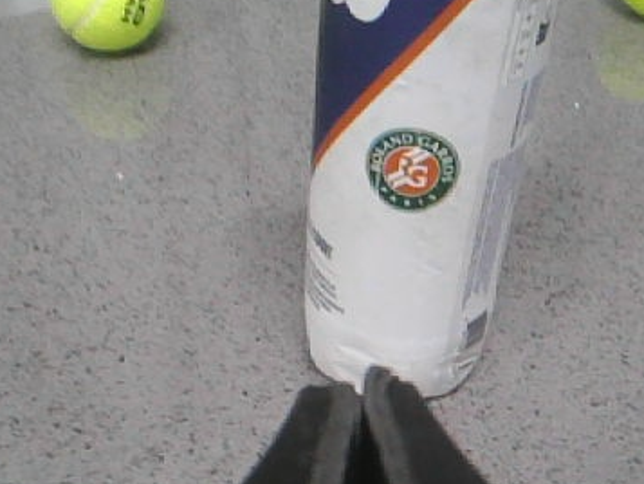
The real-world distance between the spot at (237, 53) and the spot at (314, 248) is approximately 11.1 in.
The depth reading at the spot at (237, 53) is 21.9 in.
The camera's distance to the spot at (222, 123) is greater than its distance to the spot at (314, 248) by 7.3 in.
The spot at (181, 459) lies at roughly 12.6 in from the camera.
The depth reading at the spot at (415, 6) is 9.2 in.
